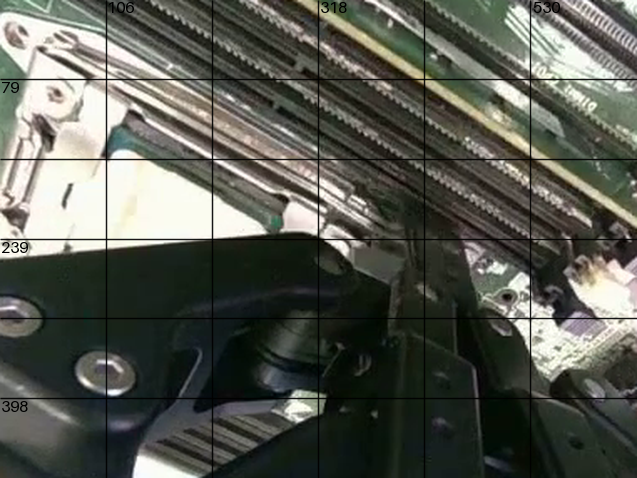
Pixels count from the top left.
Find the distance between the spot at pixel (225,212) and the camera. Approx. 15.7 cm.
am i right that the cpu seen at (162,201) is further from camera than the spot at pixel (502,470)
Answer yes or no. Yes.
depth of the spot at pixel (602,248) Approx. 13.9 cm.
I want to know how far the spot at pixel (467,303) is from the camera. Approx. 12.7 cm.
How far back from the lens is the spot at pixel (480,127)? Approx. 14.0 cm.
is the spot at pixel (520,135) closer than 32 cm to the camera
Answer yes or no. Yes.
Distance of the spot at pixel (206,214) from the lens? Approx. 15.8 cm.
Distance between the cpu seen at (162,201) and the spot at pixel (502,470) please Approx. 10.1 cm.
